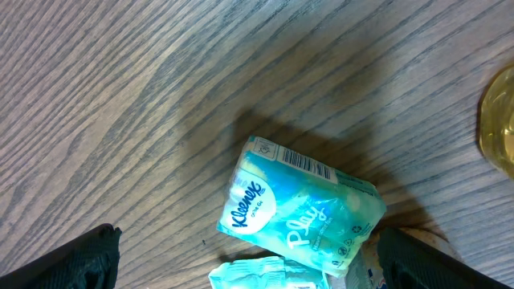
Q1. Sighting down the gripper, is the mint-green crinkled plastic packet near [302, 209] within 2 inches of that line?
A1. Yes.

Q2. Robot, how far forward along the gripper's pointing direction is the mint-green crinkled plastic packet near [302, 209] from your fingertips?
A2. About 1.2 inches.

